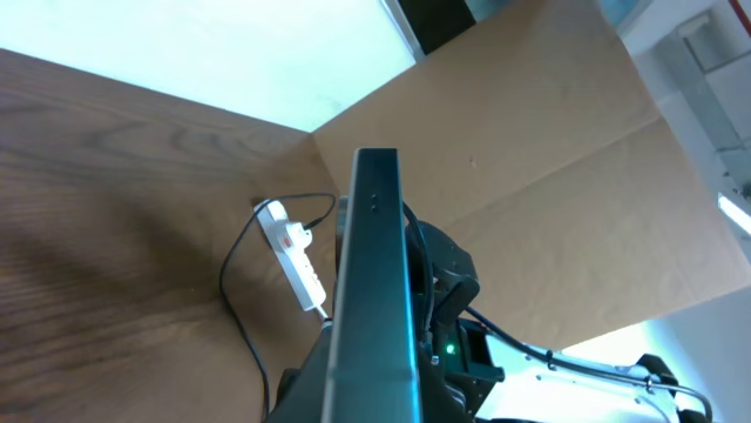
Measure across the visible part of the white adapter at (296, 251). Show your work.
Real size: about 20.4 cm
Edge pixels: (271, 201), (322, 301)
Size in the image = sqrt((322 - 271)^2 + (301 - 201)^2) = 112 px
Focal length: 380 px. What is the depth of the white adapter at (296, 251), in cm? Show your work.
Distance from the camera = focal length * real size / size in the image = 380 * 20.4 / 112 = 69.2 cm
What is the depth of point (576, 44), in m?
0.912
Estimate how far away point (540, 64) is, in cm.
94.0
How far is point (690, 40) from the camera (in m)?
3.354
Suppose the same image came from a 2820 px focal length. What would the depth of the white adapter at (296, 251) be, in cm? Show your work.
Distance from the camera = focal length * real size / size in the image = 2820 * 20.4 / 112 = 513.6 cm
